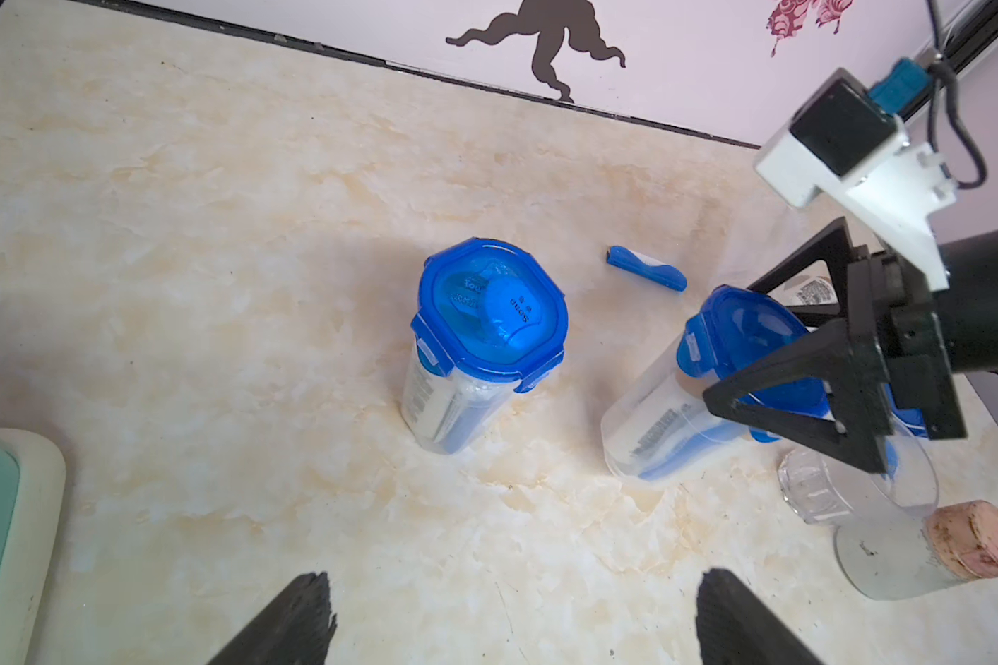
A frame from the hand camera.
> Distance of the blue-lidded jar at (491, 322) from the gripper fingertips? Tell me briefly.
roughly 164 mm
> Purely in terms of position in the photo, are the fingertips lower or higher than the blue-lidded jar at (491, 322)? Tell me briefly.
The fingertips are lower in the photo.
